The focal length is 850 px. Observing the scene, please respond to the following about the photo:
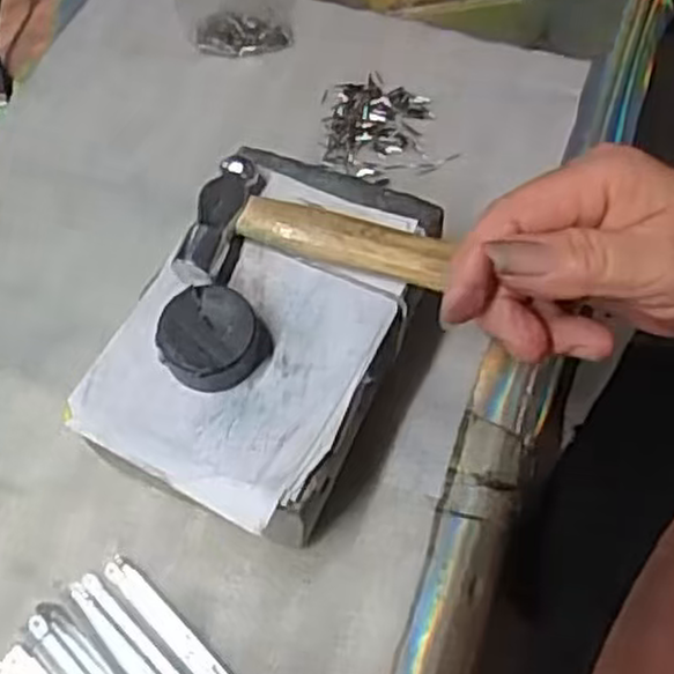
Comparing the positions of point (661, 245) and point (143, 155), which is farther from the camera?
point (143, 155)

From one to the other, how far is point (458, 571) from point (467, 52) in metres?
0.286

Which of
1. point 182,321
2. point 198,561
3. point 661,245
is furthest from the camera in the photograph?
point 198,561

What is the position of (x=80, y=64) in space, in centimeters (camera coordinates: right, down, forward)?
(-15.5, -16.5, 49.2)

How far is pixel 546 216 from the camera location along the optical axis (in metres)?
0.278

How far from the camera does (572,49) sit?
48.8cm

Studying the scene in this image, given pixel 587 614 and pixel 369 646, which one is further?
pixel 587 614

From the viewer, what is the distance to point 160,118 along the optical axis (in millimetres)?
471

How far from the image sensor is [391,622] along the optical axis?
14.16 inches

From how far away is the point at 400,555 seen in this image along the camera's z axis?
0.368 metres

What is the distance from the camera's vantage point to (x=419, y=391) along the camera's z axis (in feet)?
1.291

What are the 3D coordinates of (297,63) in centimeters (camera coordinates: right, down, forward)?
(-2.4, -16.0, 48.6)

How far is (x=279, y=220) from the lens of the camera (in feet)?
1.173

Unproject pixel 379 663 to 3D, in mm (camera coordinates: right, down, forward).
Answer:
(16, 128, 354)

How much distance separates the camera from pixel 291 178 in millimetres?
383

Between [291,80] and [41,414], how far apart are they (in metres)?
0.233

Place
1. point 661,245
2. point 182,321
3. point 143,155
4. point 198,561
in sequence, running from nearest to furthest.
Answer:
1. point 661,245
2. point 182,321
3. point 198,561
4. point 143,155

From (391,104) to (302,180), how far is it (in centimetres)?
11.4

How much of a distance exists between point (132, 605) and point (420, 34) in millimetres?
345

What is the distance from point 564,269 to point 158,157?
266 mm

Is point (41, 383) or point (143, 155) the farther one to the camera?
point (143, 155)

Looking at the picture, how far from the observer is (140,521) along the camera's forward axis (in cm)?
37.7

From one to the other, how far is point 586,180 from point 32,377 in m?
0.267
